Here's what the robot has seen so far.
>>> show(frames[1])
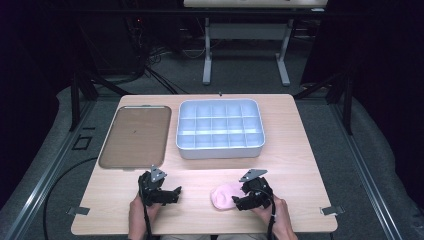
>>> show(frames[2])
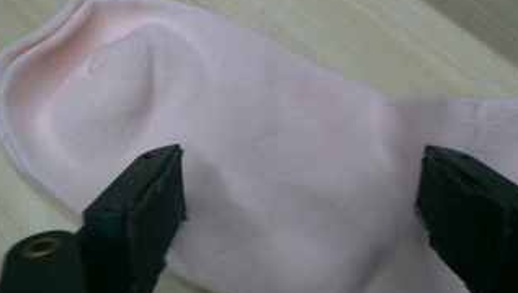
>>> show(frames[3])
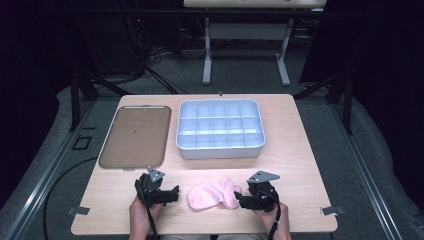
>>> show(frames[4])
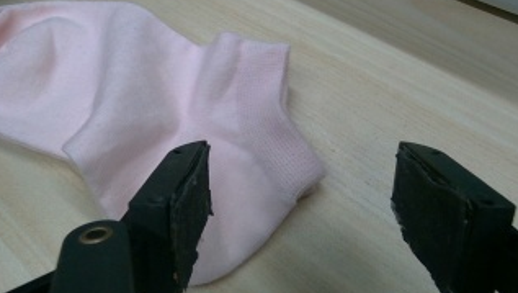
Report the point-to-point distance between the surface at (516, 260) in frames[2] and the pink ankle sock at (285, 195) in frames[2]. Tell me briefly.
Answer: Close to 65 millimeters.
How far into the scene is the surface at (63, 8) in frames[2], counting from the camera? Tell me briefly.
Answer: 136 millimeters, roughly.
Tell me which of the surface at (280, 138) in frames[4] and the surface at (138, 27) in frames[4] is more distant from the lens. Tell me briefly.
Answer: It's the surface at (138, 27) in frames[4].
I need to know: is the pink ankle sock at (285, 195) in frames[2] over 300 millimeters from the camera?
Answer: No
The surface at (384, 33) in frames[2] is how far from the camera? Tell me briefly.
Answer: Somewhere near 131 millimeters.
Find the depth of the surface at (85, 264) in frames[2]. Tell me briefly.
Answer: I'd say 64 millimeters.
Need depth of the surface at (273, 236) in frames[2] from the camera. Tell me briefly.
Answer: 111 millimeters or so.
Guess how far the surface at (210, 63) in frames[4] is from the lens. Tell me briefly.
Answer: That's 152 millimeters.
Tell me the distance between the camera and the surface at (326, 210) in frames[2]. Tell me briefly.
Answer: 113 millimeters or so.
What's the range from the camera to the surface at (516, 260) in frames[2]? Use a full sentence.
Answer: The camera is 61 millimeters from the surface at (516, 260) in frames[2].
